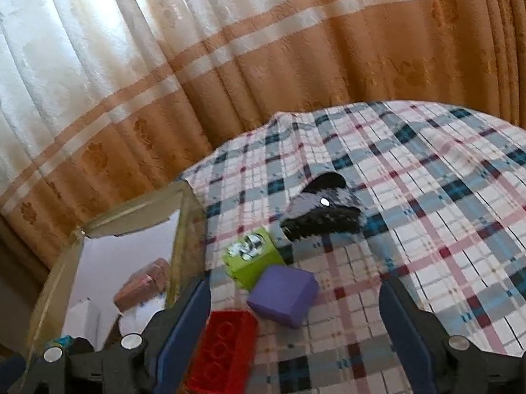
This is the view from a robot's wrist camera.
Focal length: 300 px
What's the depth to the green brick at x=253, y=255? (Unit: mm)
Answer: 219 mm
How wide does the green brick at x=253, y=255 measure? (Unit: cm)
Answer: 4.3 cm
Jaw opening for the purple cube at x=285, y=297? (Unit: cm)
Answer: 4.4 cm
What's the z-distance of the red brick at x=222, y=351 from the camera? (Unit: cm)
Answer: 17.9 cm
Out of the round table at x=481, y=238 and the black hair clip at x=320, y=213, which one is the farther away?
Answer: the black hair clip
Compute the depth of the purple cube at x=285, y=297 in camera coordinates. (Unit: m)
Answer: 0.193 m
